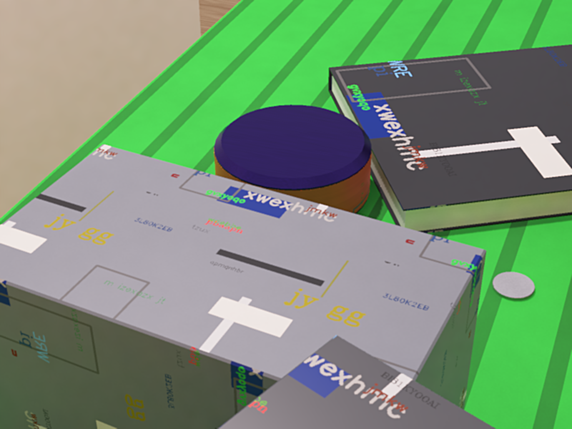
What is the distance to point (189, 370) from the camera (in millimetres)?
313

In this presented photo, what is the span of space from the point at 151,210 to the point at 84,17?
0.738m

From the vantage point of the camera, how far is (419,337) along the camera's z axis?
310 mm

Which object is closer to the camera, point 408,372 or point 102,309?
point 408,372

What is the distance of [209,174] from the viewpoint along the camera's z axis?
0.389m

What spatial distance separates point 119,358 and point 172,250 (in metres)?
0.044

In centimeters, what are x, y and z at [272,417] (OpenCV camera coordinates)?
(-0.3, 4.9, 23.6)

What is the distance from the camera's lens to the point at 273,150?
51.3 cm

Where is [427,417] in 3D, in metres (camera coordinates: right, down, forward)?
(0.034, 0.049, 0.236)

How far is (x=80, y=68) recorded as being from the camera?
1070mm

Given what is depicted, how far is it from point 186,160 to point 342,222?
0.743ft

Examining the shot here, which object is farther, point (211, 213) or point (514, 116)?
point (514, 116)

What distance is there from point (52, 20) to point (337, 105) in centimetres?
48.5

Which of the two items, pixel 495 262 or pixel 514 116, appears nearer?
pixel 495 262

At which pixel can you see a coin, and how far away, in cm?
[513,286], 47.1 cm

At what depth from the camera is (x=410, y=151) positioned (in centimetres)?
54.6

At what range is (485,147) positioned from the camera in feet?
1.799

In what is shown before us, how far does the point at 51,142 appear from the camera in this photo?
1.047 metres
